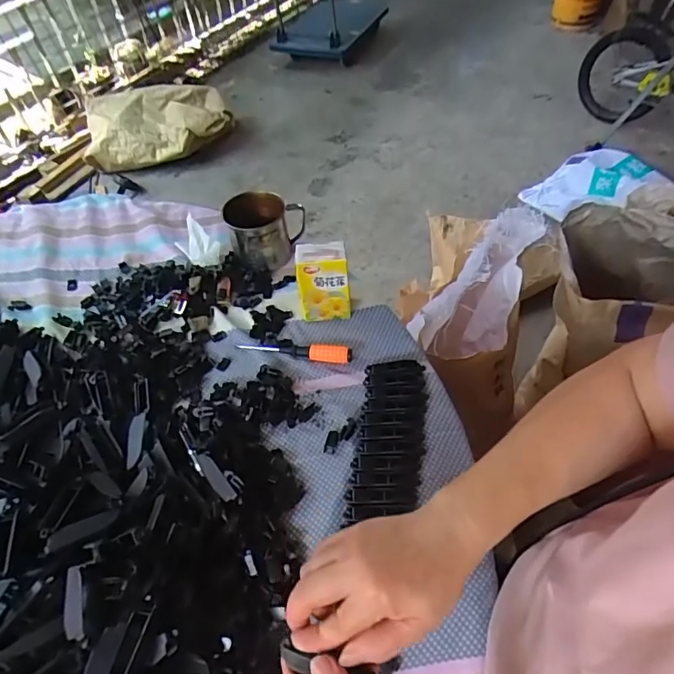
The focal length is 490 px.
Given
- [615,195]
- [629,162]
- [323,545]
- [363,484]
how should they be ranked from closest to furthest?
1. [323,545]
2. [363,484]
3. [615,195]
4. [629,162]

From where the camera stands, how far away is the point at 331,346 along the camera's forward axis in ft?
2.118

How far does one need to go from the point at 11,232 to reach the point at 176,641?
0.774 meters

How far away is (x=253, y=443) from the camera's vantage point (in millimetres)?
578

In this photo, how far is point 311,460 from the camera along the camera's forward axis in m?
0.573

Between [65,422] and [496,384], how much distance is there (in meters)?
0.783

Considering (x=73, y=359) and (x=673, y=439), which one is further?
(x=73, y=359)

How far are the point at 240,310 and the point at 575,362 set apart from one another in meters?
0.681

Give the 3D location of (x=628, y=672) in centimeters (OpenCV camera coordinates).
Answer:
(13.3, 15.4, 22.6)

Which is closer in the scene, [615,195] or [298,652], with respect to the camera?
[298,652]

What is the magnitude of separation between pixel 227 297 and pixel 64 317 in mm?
239

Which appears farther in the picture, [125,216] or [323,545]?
[125,216]

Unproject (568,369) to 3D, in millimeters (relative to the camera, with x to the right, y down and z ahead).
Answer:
(467, 66, 997)

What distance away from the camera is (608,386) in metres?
0.385

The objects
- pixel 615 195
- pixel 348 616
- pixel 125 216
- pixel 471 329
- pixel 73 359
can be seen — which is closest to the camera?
pixel 348 616

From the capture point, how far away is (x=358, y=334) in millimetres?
690

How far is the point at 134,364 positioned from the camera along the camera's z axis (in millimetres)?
650

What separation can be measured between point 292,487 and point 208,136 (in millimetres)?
2351

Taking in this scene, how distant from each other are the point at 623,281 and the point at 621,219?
0.204 m

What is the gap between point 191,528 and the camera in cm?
47.8

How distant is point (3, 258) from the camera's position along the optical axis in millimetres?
831

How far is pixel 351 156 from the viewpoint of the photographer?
2.523 meters

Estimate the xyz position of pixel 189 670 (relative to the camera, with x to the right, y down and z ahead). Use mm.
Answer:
(-124, 281, 418)
